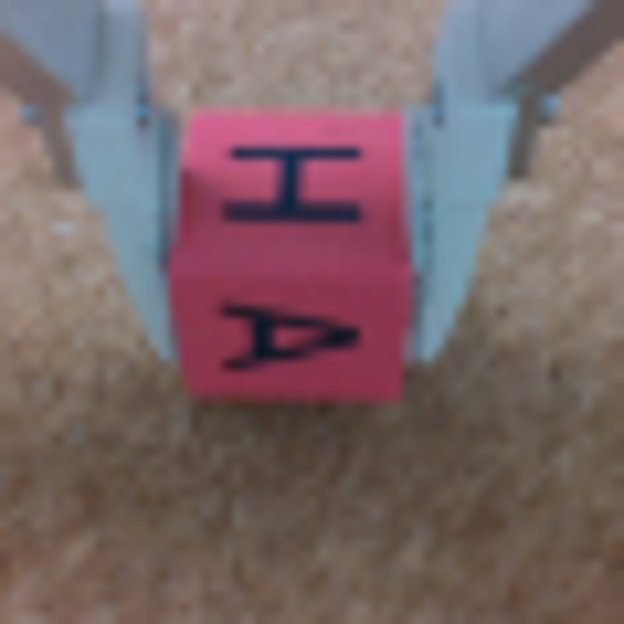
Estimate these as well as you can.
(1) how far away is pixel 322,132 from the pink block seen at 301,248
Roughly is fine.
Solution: 0.02 meters
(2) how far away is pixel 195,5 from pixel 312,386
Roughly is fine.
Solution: 0.11 meters
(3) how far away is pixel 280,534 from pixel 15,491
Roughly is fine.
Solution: 0.05 meters
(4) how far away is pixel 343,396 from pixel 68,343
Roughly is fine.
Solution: 0.05 meters
